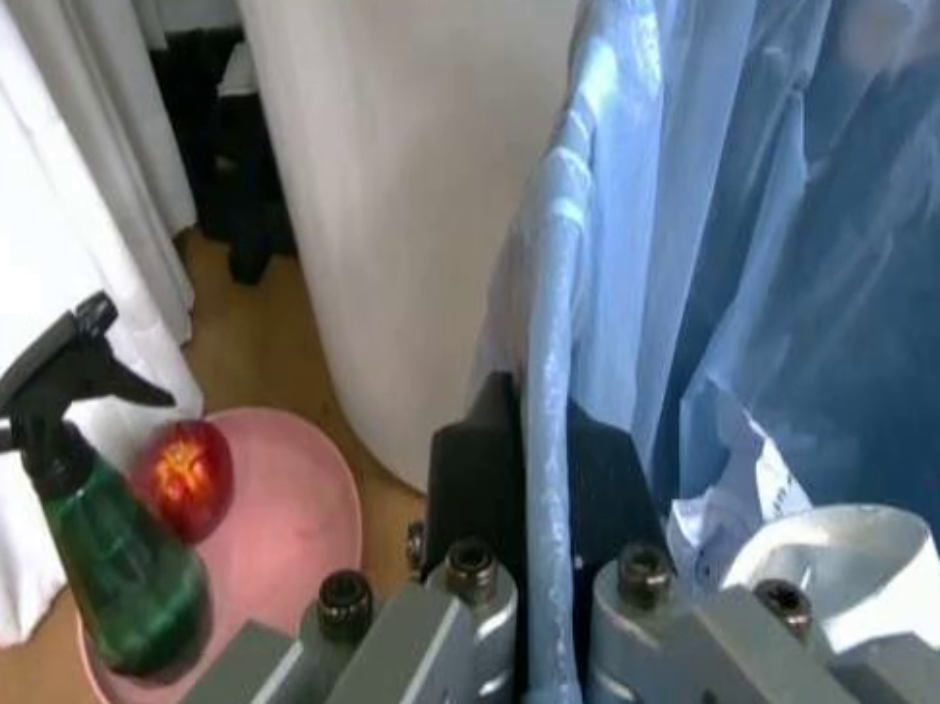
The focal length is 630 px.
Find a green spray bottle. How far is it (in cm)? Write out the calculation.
Location: (136, 581)
Edge pixels: (14, 363), (210, 612)
Size in pixels = √((210 - 14)² + (612 - 363)²) = 317 px
Real size ≈ 19.8 cm
Distance = focal length · real size / size in pixels = 630 · 19.8 / 317 = 39.4 cm
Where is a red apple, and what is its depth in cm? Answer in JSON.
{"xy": [184, 469], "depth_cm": 44.1}
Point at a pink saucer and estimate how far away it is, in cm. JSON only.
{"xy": [291, 530], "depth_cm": 49.5}
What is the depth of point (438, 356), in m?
0.412
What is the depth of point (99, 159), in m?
0.441
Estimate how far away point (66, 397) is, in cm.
31.6
